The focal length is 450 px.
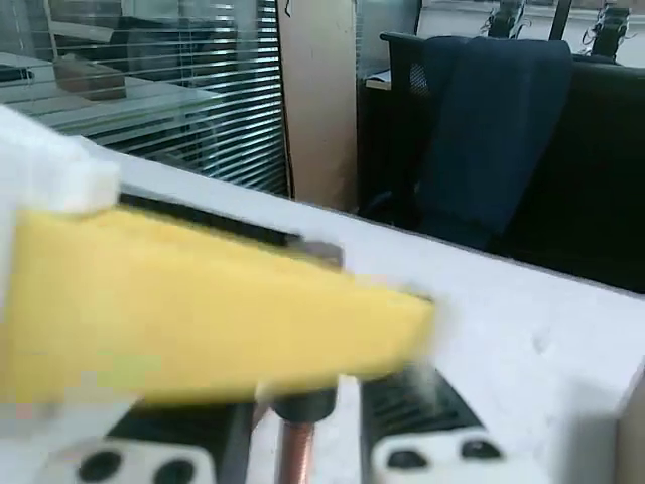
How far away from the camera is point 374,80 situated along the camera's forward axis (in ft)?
6.438

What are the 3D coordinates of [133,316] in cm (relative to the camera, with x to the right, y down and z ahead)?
(-3.1, 1.1, 7.1)

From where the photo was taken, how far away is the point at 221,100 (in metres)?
1.320

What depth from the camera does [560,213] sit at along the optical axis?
2.244ft

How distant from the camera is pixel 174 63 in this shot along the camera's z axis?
1.177 metres

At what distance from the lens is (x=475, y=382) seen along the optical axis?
0.319 metres

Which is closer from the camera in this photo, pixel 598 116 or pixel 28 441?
pixel 28 441

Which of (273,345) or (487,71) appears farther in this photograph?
(487,71)

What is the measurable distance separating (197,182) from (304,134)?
1.115 metres

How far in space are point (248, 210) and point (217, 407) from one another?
0.465 m

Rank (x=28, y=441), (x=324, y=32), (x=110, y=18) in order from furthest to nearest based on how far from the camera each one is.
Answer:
(x=324, y=32), (x=110, y=18), (x=28, y=441)

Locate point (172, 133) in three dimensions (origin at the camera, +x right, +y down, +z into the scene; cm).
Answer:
(-42.0, -29.0, 121.6)

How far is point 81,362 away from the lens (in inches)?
2.77

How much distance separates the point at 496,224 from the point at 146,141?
36.03 inches

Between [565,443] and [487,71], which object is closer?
[565,443]

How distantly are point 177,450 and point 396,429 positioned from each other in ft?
0.125

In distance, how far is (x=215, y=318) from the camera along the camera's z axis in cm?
7.5

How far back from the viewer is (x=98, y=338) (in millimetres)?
70

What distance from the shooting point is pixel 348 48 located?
67.92 inches

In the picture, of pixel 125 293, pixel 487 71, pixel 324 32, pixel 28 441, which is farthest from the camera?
pixel 324 32

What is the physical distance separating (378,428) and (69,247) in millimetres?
60

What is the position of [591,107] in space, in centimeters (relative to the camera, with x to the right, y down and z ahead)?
(33.2, -17.2, 58.1)

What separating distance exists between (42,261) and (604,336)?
42.5 cm
